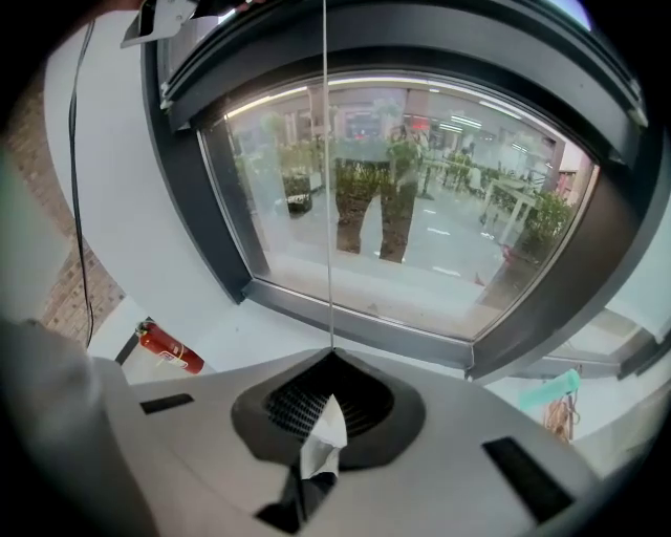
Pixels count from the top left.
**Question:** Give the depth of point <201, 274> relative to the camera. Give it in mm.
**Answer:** 455 millimetres

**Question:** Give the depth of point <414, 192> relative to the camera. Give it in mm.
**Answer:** 272 millimetres

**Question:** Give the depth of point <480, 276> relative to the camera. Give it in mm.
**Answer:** 305 millimetres

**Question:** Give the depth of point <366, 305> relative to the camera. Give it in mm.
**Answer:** 502 millimetres

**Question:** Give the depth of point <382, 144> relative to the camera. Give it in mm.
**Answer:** 242 millimetres

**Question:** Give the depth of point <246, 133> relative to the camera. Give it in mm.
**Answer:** 306 millimetres

